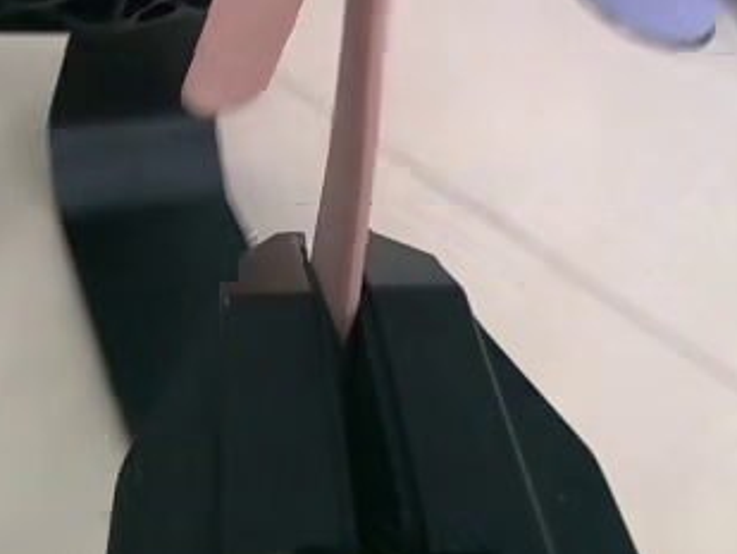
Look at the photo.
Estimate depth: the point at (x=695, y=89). 16.5 inches
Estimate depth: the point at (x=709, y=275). 13.7 inches
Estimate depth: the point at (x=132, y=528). 2.5 inches
